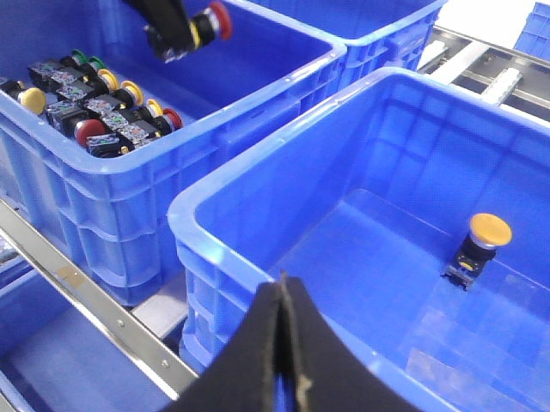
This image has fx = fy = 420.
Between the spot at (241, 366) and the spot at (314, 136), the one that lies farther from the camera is the spot at (314, 136).
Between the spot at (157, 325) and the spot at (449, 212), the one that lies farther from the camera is the spot at (449, 212).
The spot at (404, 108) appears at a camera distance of 18.0 inches.
